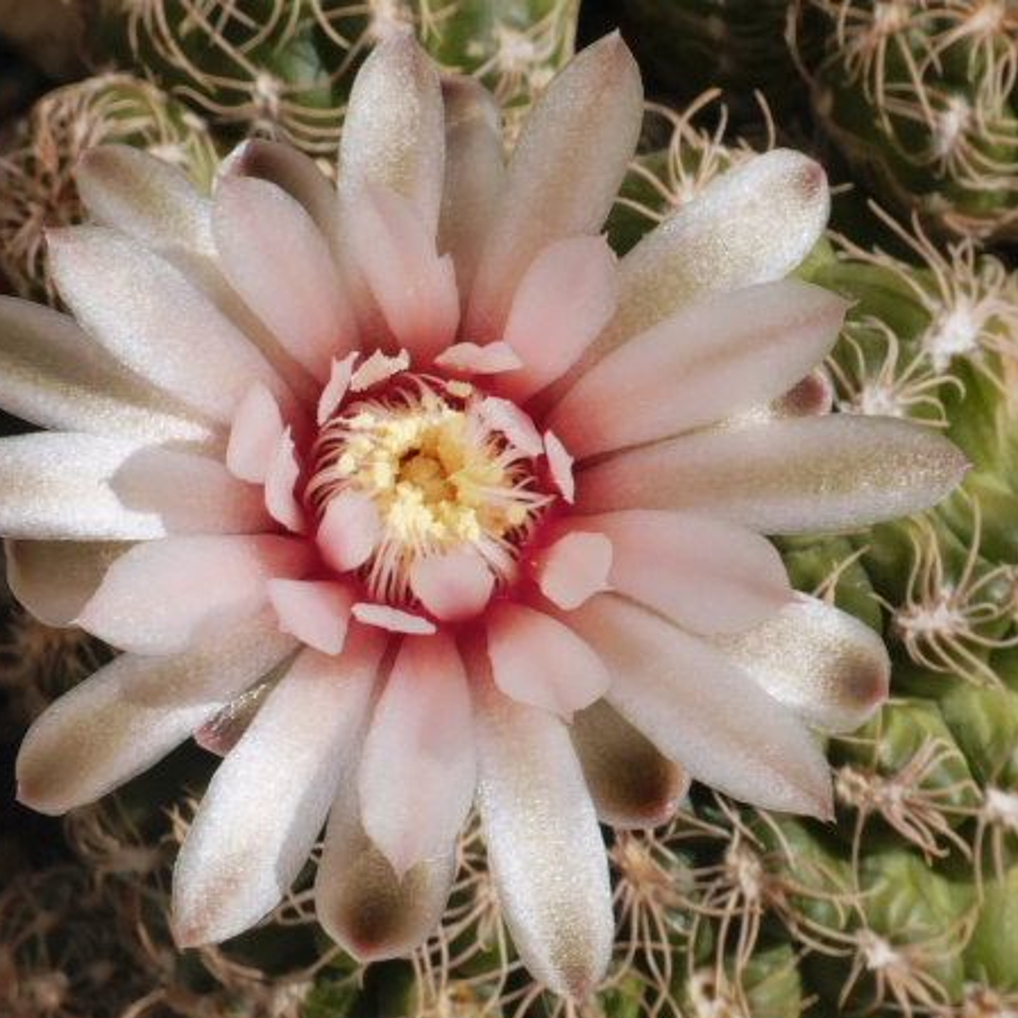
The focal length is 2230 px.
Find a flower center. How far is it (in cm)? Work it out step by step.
Location: (431, 479)
Endpoints: (316, 445), (543, 509)
Size in pixels = √((543 - 316)² + (509 - 445)²) = 236 px
Physical size ≈ 1.3 cm
Distance = focal length · physical size / size in pixels = 2230 · 1.3 / 236 = 12.3 cm
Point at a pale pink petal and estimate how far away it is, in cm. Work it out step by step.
Location: (785, 474)
Endpoints: (581, 484), (966, 465)
Size in pixels = √((966 - 581)² + (484 - 465)²) = 385 px
Physical size ≈ 2.1 cm
Distance = focal length · physical size / size in pixels = 2230 · 2.1 / 385 = 12.2 cm
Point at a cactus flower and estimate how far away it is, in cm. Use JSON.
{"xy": [434, 499], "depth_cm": 12.2}
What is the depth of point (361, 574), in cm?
12.3
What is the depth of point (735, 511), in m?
0.12
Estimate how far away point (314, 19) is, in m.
0.15
